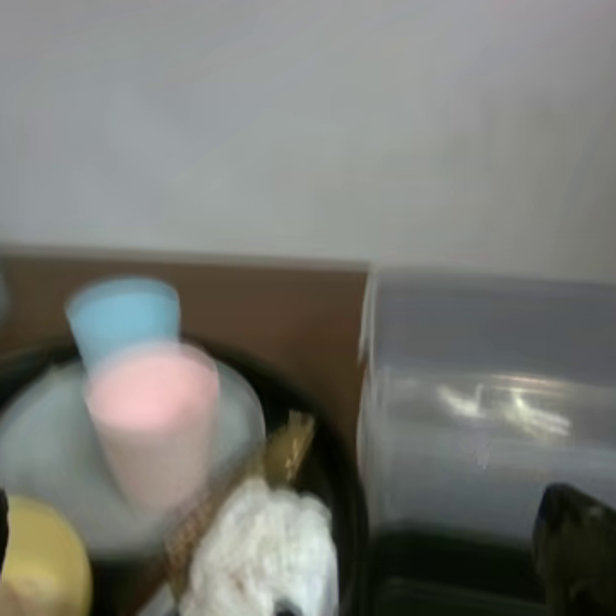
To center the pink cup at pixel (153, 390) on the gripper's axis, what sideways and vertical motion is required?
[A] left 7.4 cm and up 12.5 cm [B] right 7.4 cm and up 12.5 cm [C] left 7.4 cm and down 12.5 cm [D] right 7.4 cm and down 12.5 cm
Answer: C
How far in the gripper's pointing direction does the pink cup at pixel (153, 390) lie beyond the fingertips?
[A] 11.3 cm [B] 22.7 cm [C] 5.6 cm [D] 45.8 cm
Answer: B
